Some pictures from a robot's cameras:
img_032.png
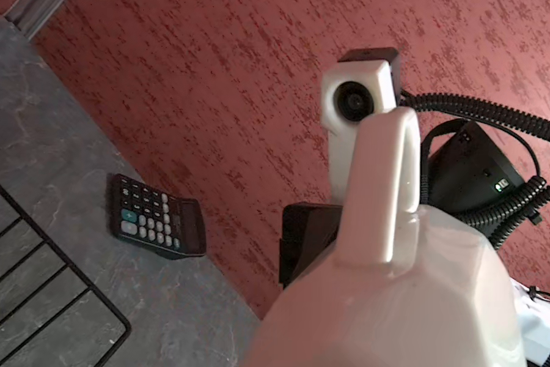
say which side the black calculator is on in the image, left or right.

left

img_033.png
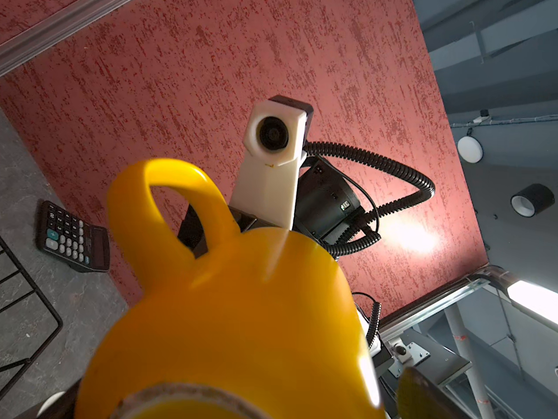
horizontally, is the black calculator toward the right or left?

left

